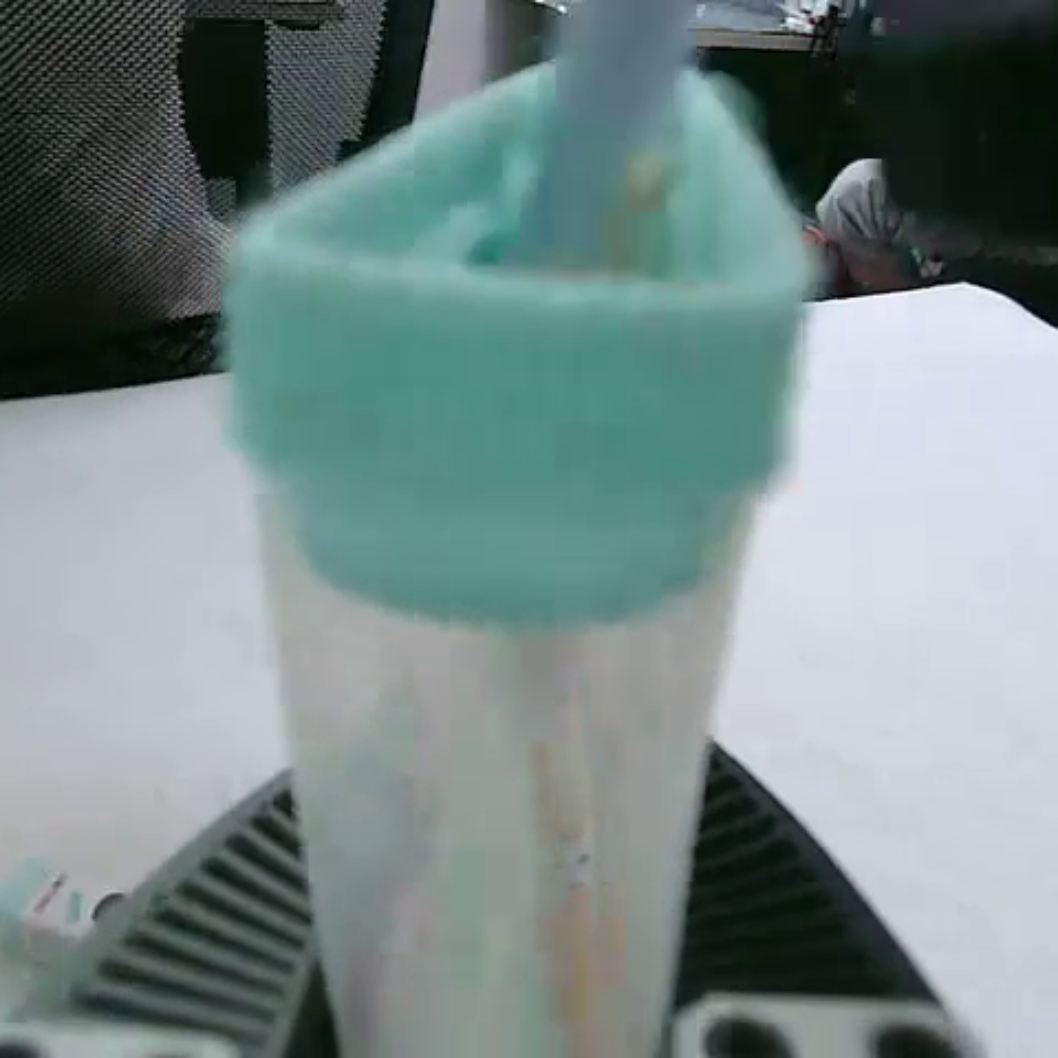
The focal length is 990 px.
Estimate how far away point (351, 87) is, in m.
0.62
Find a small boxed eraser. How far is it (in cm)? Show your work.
Location: (40, 909)
Edge pixels: (5, 947), (75, 877)
Apparent size = sqrt((75 - 5)**2 + (947 - 877)**2) = 99 px
True size ~ 2.3 cm
Distance from the camera = focal length * true size / apparent size = 990 * 2.3 / 99 = 23.0 cm
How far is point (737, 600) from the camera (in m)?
0.38
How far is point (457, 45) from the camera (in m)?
2.23
